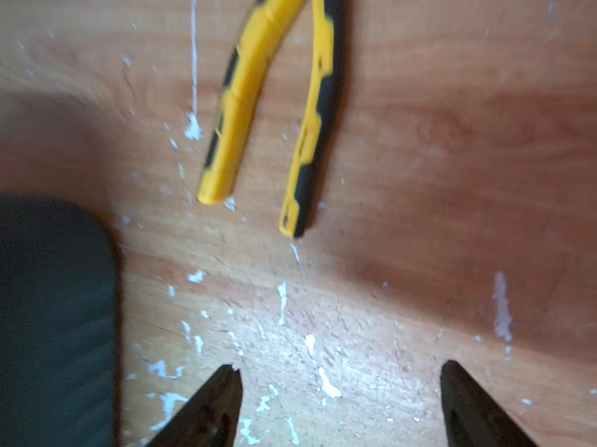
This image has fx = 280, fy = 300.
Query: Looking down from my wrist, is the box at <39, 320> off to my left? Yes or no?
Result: Yes
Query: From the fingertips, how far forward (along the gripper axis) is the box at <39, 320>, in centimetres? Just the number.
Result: 3.0
